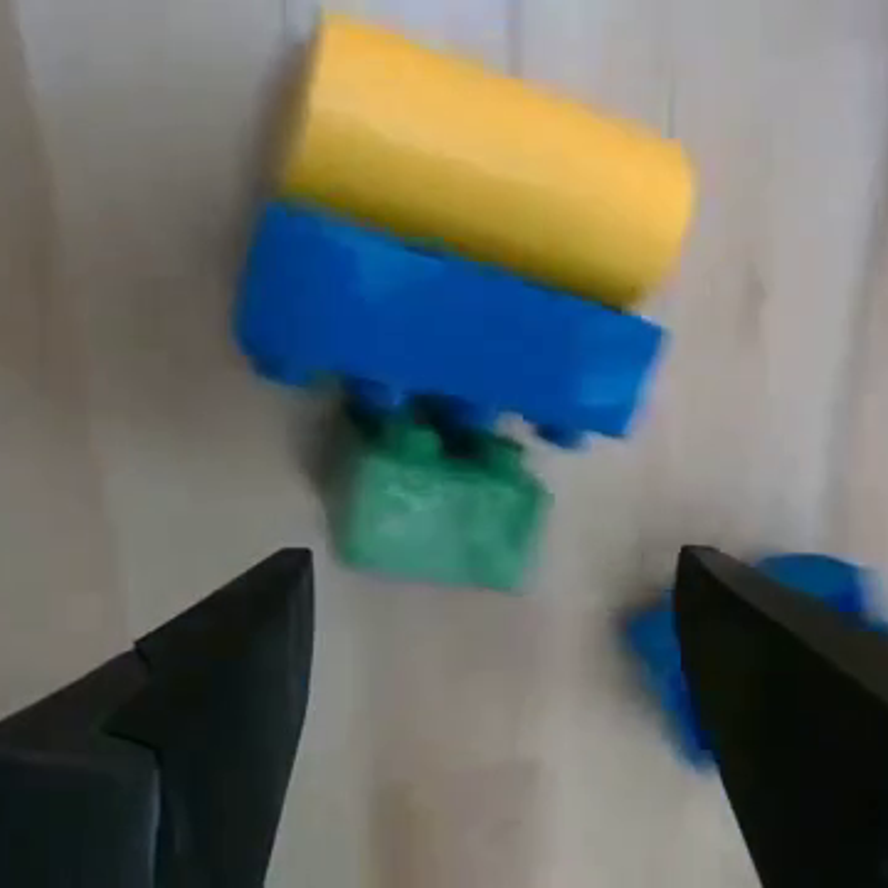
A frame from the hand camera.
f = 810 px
Measure longest side of the blue brick located at x=445, y=324. (in millimetres) Just the number. 69
Estimate the blue brick located at x=445, y=324's real width, not how big it looks in the image. (in millimetres) Just the number. 23
Please report the distance between the lens and the blue brick located at x=445, y=324. (in millimetres) Just the number. 122
Out of the yellow cylinder block located at x=479, y=161 and the small green block located at x=440, y=506, which is closer in? yellow cylinder block
Distance from the blue brick located at x=445, y=324 to the yellow cylinder block located at x=479, y=161 (millimetres)? Just the number. 24
